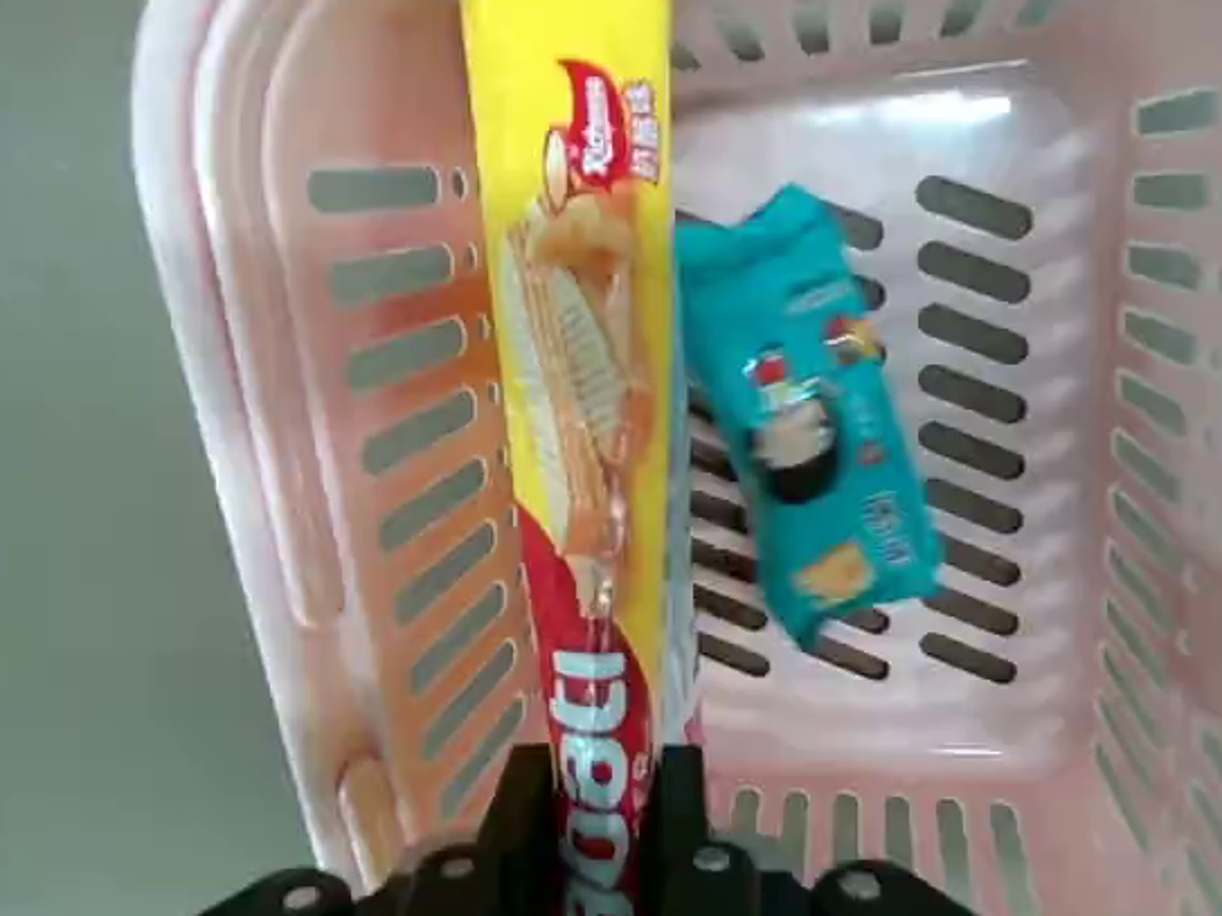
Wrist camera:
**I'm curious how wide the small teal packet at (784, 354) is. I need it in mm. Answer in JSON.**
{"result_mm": 46}

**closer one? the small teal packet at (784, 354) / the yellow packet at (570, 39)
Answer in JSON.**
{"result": "yellow packet"}

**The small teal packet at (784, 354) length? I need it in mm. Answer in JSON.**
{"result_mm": 117}

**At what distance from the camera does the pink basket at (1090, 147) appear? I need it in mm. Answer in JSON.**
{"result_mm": 230}

